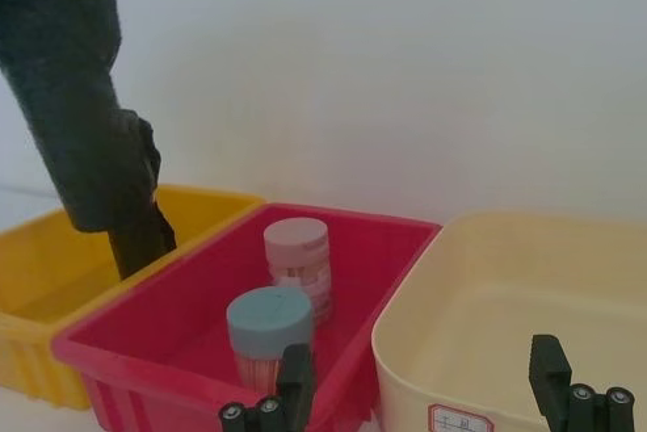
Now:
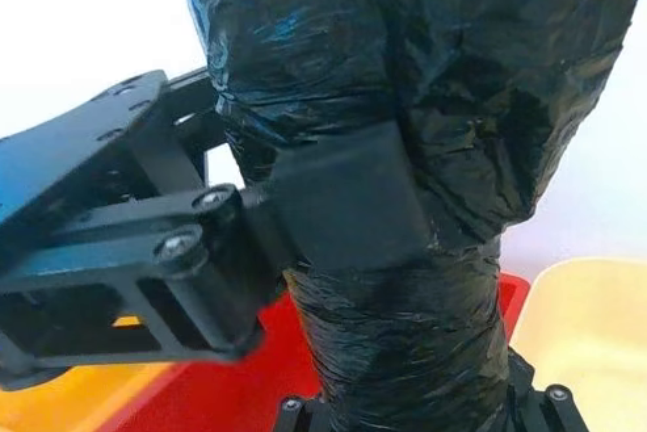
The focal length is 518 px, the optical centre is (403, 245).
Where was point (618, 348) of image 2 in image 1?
[518, 286]
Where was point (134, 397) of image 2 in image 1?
[116, 296]
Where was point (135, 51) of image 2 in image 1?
hidden
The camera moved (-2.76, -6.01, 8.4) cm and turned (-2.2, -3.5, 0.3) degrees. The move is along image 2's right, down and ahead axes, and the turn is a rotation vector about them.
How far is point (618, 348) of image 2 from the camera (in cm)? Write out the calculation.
Match in image 1: (518, 286)
Lens distortion: small
With the camera's turn undone = (518, 286) rotated by (2.2, 3.5, -0.3) degrees = (552, 266)
Shift in y = 266 − 348 = -82 px
Pixels from centre = 266 − 245 = 21 px
Depth = (focal length × move down − pixels from centre × move ahead) ÷ shift = (518 × (-6.01) − 21 × 8.4) ÷ (-82) = (-3113.18 − 176.4) ÷ (-82) = -3289.58 ÷ (-82) = 40.1 cm
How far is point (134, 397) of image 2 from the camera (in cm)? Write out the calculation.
Match in image 1: (116, 296)
Lens distortion: small
With the camera's turn undone = (116, 296) rotated by (2.2, 3.5, -0.3) degrees = (157, 276)
Shift in y = 276 − 397 = -121 px
Pixels from centre = 276 − 245 = 31 px
Depth = (focal length × move down − pixels from centre × move ahead) ÷ shift = (518 × (-6.01) − 31 × 8.4) ÷ (-121) = (-3113.18 − 260.4) ÷ (-121) = -3373.58 ÷ (-121) = 27.9 cm
